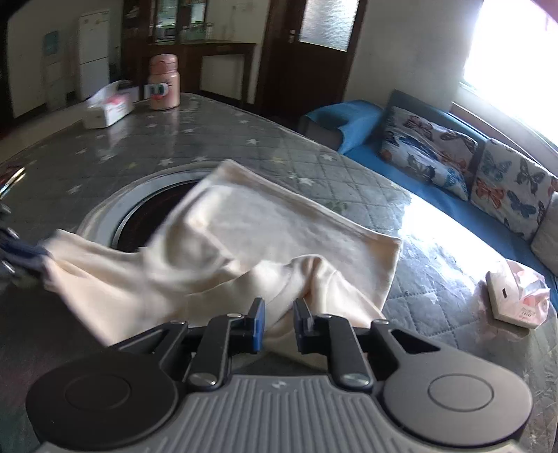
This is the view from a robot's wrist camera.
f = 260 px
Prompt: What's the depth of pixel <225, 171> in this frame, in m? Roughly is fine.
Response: 0.40 meters.

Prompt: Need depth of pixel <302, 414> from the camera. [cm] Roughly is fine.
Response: Looks like 5 centimeters.

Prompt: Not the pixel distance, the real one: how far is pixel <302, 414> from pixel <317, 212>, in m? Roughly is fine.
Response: roughly 0.34 meters

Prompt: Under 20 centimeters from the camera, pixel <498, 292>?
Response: Nope.

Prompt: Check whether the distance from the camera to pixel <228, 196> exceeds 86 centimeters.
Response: Nope.

